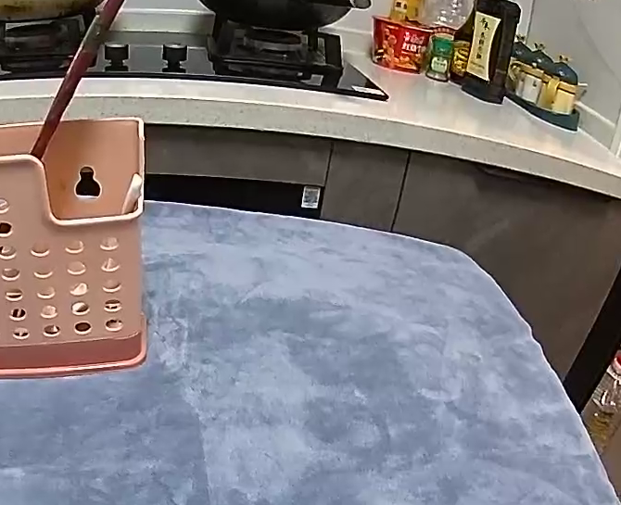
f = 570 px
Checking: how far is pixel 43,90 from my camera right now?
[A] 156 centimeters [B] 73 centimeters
B

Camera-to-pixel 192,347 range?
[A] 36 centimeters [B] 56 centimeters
A

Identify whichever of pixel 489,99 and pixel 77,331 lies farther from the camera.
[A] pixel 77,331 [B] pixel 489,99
B

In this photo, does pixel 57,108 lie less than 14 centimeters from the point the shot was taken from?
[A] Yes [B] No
B

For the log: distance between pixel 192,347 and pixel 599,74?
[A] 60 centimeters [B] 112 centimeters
B

